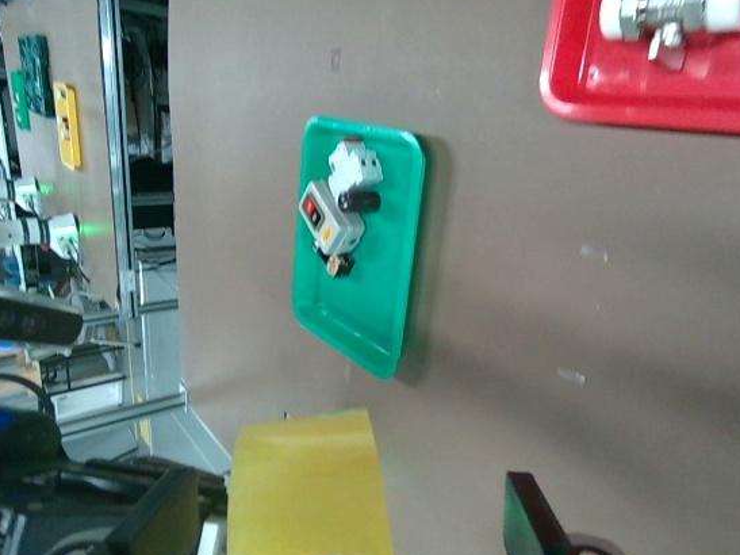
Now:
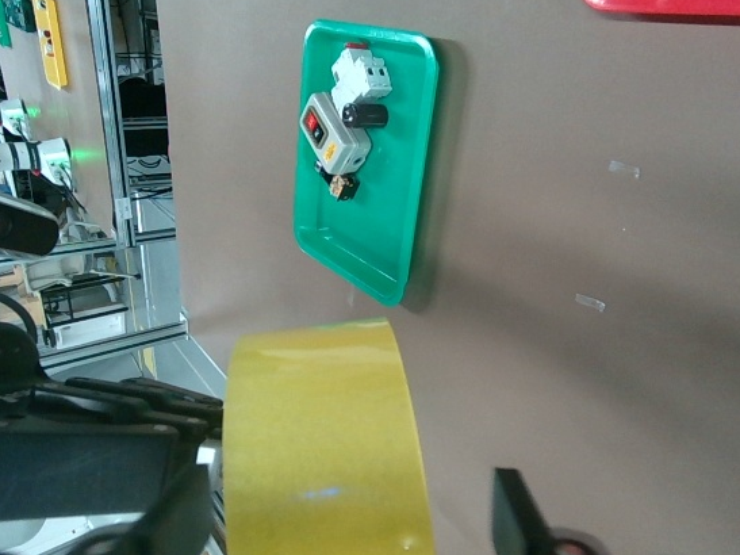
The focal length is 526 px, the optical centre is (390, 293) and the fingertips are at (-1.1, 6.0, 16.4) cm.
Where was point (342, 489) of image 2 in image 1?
out of view
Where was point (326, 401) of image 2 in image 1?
[314, 484]
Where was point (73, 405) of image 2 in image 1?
[94, 486]
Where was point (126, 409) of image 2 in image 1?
[140, 489]
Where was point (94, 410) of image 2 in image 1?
[112, 491]
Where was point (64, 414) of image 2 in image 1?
[85, 495]
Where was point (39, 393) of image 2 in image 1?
[64, 475]
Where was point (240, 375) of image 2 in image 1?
[242, 462]
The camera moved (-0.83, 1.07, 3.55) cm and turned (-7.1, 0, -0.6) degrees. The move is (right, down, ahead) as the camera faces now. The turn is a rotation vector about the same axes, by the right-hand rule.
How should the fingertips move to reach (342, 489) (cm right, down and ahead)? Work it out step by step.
Match in image 1: out of view, so can't triangulate
Depth ≈ 13.4 cm
Right of the camera = (x - centre x) * depth / focal length = (342 - 390) * 13.4 / 526 = -1.2 cm
Down from the camera = (y - centre y) * depth / focal length = (489 - 293) * 13.4 / 526 = 5.0 cm
From the fingertips = (right, down, depth) - fingertips = (-1.2, 5.0, 13.4) - (-1.1, 6.0, 16.4) = (-0.1, -1.0, -3.0) cm
Would the fingertips close on that exact spot? maybe
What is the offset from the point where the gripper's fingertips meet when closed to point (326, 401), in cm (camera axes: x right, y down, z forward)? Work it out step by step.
Match in image 1: (314, 484)
Lens distortion: small
With the camera's turn undone = (314, 484) rotated by (7.1, 0, 0.6) degrees = (315, 412)
Disparity in x = 315 - 326 = -11 px
Pixels from centre = 315 - 390 = -75 px
Depth = (focal length * move right - pixels from centre * move ahead) / disparity = (526 * (-0.83) - (-75) * 3.55) / (-11) = (-436.58 - (-266.25)) / (-11) = -170.33 / (-11) = 15.5 cm
Right of the camera = (x - centre x) * depth / focal length = (326 - 390) * 15.5 / 526 = -1.9 cm
Down from the camera = (y - centre y) * depth / focal length = (401 - 293) * 15.5 / 526 = 3.2 cm
From the fingertips = (right, down, depth) - fingertips = (-1.9, 3.2, 15.5) - (-1.1, 6.0, 16.4) = (-0.8, -2.8, -0.9) cm
Would the fingertips close on that exact spot? no
